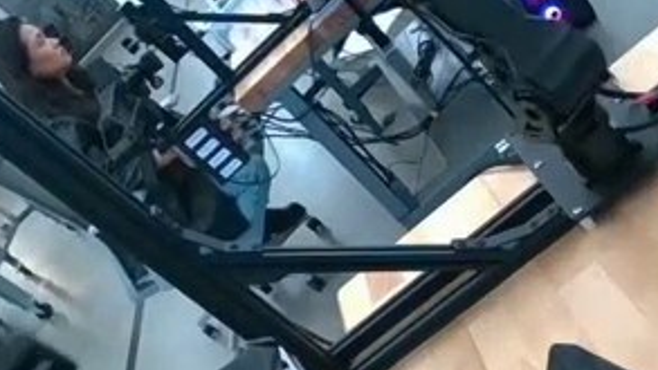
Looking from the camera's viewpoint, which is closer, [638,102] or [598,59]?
[598,59]

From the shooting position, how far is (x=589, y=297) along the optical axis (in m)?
0.63

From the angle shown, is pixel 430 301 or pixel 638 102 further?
pixel 430 301

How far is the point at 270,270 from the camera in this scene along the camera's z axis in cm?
68.7

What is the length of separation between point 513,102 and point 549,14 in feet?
6.53

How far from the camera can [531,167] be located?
28.94 inches

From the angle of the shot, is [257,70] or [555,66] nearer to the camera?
[555,66]

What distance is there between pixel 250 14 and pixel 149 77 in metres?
0.34

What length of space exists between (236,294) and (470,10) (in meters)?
0.33

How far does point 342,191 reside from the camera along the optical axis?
299.5cm

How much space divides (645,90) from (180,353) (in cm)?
263.4

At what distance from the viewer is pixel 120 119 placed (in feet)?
6.11

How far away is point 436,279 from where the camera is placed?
76.5 cm

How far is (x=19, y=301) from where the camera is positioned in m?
4.78

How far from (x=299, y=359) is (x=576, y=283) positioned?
0.28m

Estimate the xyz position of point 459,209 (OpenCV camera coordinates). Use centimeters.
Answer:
(15.3, 3.0, 85.1)

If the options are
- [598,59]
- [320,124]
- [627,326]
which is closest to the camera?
[627,326]

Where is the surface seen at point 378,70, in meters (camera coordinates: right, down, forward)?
(0.215, -0.481, 3.166)

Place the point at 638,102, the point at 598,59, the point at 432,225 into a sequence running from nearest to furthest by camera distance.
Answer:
the point at 598,59 < the point at 638,102 < the point at 432,225

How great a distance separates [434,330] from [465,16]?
31.4 centimetres

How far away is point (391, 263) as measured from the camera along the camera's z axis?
700 millimetres

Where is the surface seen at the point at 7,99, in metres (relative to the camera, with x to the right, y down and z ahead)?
(-0.259, -0.067, 0.607)

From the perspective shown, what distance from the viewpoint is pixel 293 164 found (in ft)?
11.67
